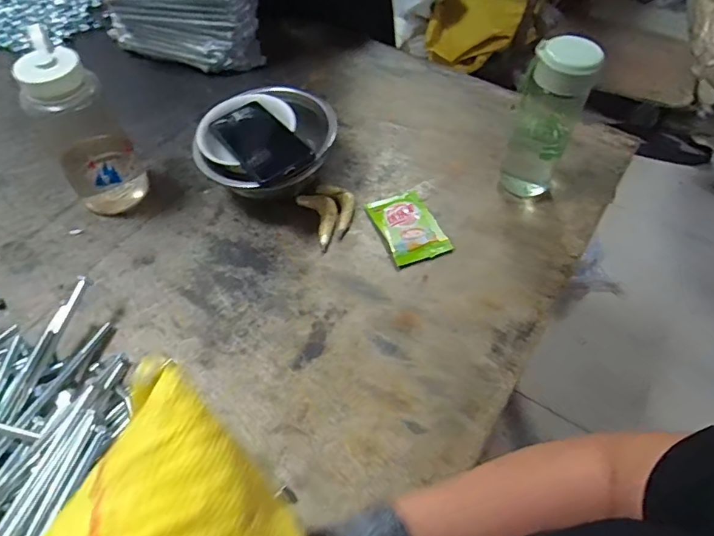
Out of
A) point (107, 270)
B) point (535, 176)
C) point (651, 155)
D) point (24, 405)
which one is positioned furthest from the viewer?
point (651, 155)

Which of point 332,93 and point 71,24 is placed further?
point 71,24

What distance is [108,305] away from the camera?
575 mm

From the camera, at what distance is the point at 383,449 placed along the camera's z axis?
0.480 metres

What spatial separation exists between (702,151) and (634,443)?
5.911 ft

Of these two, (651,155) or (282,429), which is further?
(651,155)

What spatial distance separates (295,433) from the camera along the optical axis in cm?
49.1

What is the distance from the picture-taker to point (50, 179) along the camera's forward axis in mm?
700

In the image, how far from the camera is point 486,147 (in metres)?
0.743

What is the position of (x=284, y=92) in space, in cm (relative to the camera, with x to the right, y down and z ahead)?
(-10.1, -24.3, 67.3)

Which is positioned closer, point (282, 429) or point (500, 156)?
point (282, 429)

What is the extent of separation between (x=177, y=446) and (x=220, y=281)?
0.376 m

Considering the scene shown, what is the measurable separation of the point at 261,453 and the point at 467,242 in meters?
0.352

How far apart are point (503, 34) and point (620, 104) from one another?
491 millimetres

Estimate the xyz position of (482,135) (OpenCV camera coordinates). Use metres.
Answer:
(0.196, -0.206, 0.759)

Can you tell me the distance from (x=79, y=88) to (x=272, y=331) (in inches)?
13.77

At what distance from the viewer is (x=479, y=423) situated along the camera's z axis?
50.0 cm

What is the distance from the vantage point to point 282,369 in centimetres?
52.9

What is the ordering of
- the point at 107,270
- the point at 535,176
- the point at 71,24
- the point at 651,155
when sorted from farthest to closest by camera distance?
1. the point at 651,155
2. the point at 71,24
3. the point at 535,176
4. the point at 107,270

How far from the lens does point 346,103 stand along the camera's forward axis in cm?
79.7

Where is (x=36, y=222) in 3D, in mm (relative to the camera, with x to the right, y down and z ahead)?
(-434, -62, 652)

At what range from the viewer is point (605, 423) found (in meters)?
1.192

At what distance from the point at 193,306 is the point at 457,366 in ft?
1.033
